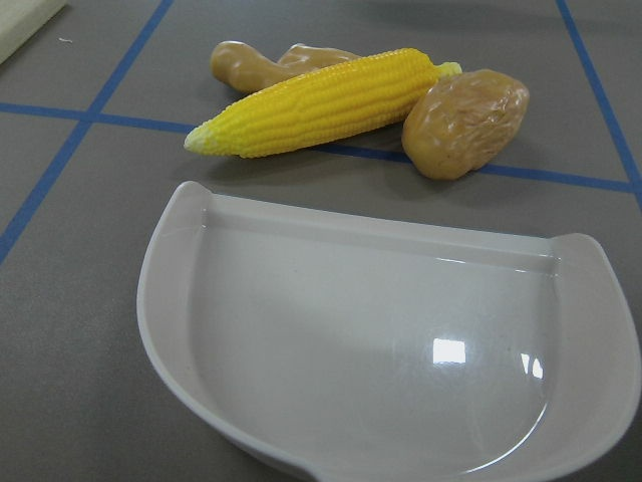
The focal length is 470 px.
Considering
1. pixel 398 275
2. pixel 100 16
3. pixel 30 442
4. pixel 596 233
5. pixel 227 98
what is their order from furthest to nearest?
pixel 100 16 → pixel 227 98 → pixel 596 233 → pixel 398 275 → pixel 30 442

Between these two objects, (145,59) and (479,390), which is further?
(145,59)

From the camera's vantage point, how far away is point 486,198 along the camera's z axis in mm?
312

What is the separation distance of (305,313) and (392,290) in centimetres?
5.1

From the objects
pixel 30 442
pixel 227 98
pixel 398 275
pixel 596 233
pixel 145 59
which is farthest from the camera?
pixel 145 59

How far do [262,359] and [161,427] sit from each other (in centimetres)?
5.5

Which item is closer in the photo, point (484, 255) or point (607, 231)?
point (484, 255)

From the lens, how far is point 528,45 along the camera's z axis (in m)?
0.436

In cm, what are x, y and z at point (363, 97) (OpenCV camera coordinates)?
(2.8, -9.6, 30.8)

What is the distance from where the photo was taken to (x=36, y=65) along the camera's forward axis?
372 millimetres

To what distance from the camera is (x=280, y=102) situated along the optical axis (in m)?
0.295

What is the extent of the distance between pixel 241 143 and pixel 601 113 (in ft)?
0.964

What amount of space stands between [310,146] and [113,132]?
0.139 m

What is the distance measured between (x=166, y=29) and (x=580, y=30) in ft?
1.306

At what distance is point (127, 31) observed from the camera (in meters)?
0.409

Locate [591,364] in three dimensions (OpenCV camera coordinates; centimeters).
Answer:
(13.0, 5.8, 22.3)

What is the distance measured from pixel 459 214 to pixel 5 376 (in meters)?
0.266

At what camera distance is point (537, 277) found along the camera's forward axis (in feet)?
0.899

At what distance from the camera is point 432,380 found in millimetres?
232

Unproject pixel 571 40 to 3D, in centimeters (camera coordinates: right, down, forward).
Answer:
(24.0, -19.5, 44.7)

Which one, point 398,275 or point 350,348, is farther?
point 398,275

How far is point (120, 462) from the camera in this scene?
0.202m

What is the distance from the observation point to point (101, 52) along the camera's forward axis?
0.388 metres
